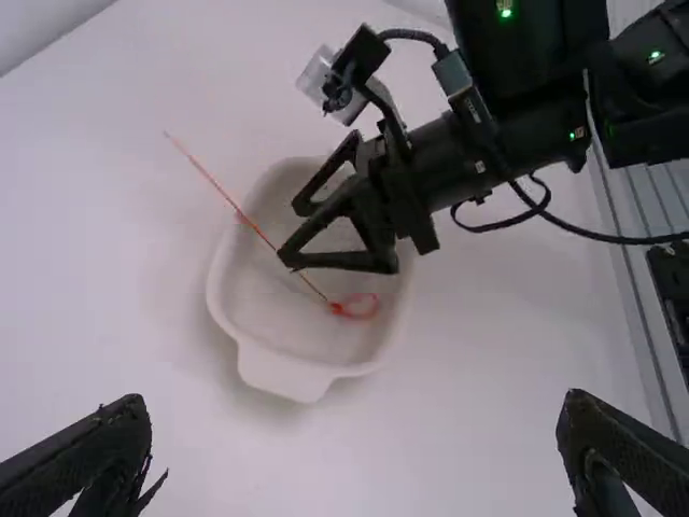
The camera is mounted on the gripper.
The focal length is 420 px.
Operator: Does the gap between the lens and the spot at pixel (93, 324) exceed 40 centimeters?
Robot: nope
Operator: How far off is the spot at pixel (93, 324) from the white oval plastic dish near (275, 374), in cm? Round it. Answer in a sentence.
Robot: distance from the white oval plastic dish near (275, 374) to the spot at pixel (93, 324) is roughly 13 centimeters
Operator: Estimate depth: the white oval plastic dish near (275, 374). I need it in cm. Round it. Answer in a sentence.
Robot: The scene depth at the white oval plastic dish near (275, 374) is 26 centimeters.
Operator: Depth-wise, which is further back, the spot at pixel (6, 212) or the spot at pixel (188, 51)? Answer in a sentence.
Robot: Of the spot at pixel (6, 212) and the spot at pixel (188, 51), the more distant from the viewpoint is the spot at pixel (188, 51).
